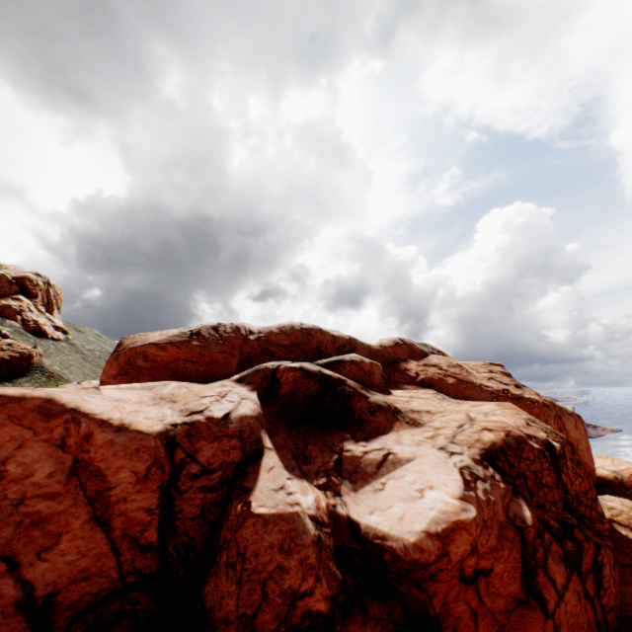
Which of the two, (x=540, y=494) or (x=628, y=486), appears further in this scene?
(x=628, y=486)

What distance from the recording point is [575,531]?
13.9 meters

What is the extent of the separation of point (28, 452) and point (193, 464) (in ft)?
21.6

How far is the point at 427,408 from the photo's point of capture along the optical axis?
874 inches

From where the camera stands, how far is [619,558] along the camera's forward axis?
54.6ft

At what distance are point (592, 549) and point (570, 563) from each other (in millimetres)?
1510

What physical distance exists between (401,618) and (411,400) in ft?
44.4

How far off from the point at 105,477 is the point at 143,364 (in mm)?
12183

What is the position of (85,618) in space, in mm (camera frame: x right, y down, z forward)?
(-8887, 11666, 12180)

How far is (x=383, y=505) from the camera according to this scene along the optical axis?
13.7 meters

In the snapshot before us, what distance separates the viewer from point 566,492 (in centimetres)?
1658

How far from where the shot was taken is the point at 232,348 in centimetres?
2625

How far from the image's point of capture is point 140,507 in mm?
13531

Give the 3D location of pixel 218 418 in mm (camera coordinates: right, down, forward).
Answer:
(-5113, 5372, 16609)

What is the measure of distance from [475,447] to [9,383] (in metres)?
57.8

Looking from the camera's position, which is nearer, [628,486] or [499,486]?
[499,486]

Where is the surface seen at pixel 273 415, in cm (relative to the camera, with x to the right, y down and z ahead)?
(-266, 614, 1956)

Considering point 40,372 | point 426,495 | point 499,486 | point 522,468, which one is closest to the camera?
point 426,495

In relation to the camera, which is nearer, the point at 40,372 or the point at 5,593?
the point at 5,593

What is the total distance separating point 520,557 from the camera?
12688mm

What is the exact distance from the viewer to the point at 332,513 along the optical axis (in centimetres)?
1366

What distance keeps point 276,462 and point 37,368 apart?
177ft

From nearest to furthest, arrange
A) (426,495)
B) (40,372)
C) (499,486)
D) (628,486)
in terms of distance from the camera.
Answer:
1. (426,495)
2. (499,486)
3. (628,486)
4. (40,372)
